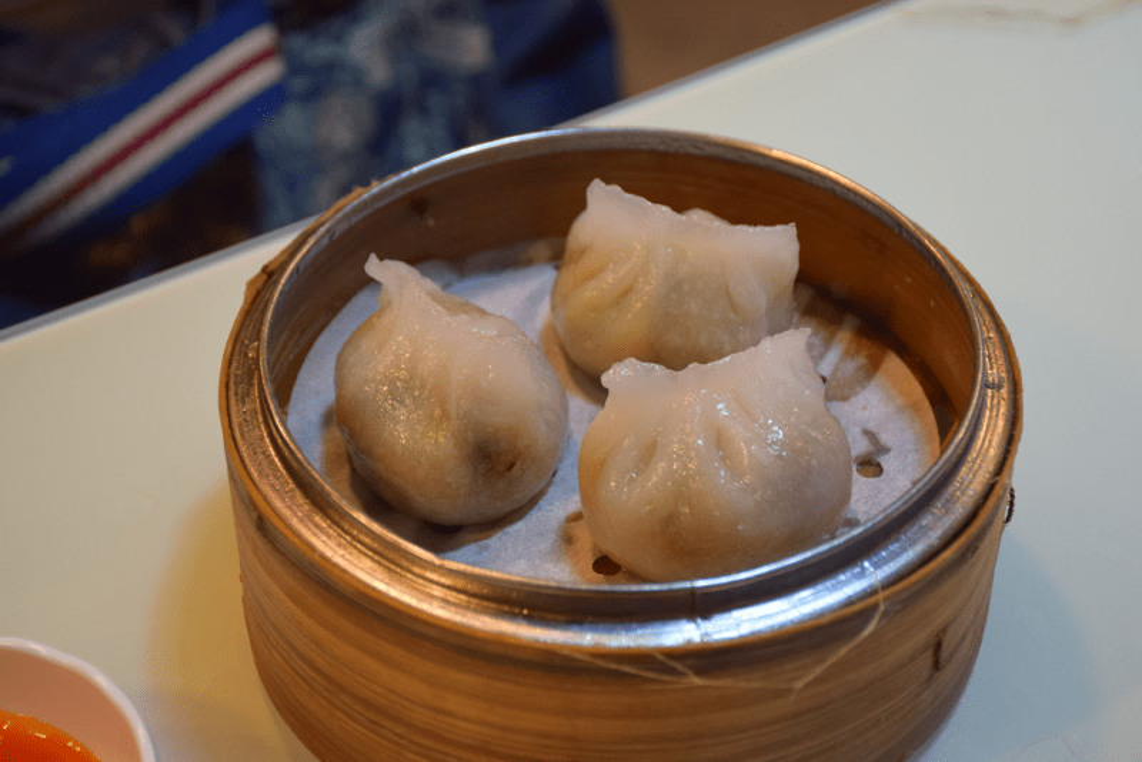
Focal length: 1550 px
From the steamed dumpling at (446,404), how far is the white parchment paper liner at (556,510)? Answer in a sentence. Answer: I'd say 30 millimeters.
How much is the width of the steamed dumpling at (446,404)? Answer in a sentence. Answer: I'd say 42 millimeters.
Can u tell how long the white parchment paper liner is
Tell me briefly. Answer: 130 millimeters or so.
